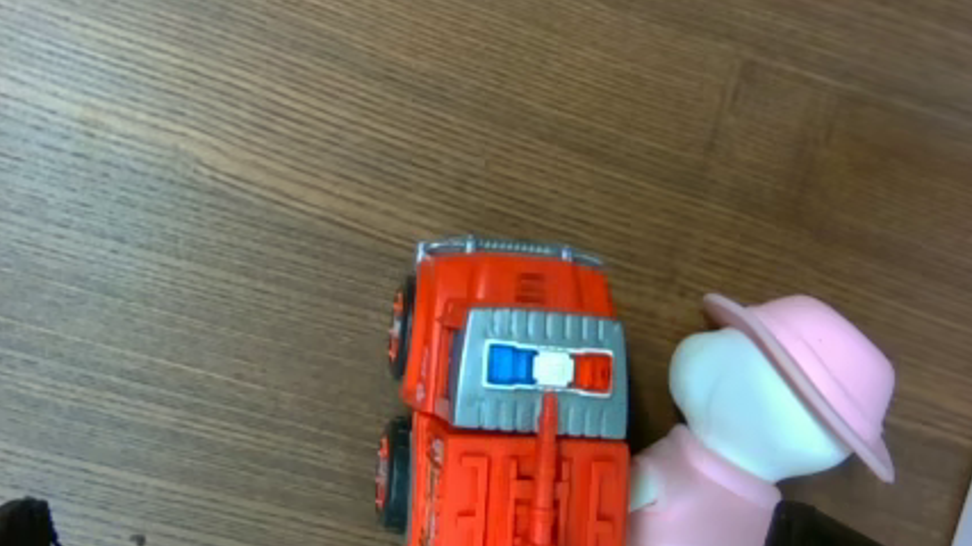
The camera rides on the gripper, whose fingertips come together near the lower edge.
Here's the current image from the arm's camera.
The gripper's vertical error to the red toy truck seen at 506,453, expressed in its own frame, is 38 mm down.
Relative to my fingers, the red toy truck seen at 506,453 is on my right.
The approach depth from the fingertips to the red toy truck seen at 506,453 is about 62 mm.
